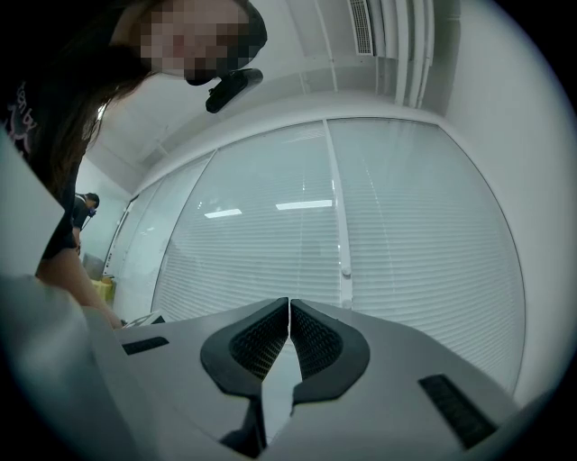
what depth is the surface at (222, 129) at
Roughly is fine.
about 139 cm
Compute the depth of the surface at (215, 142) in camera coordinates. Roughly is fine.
about 121 cm
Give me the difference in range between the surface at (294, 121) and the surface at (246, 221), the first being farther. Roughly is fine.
about 34 cm
